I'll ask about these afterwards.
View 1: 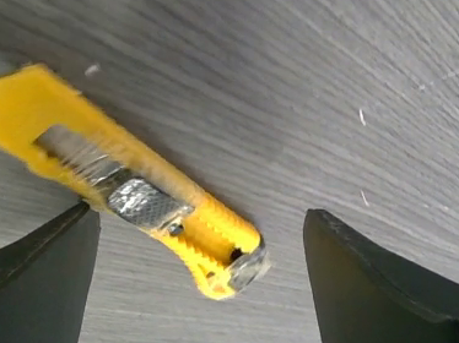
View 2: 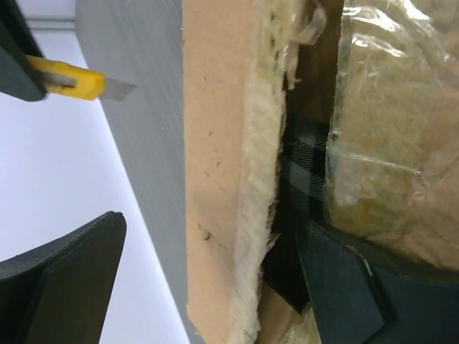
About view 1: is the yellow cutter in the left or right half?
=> Left
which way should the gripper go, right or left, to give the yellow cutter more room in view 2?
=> Right
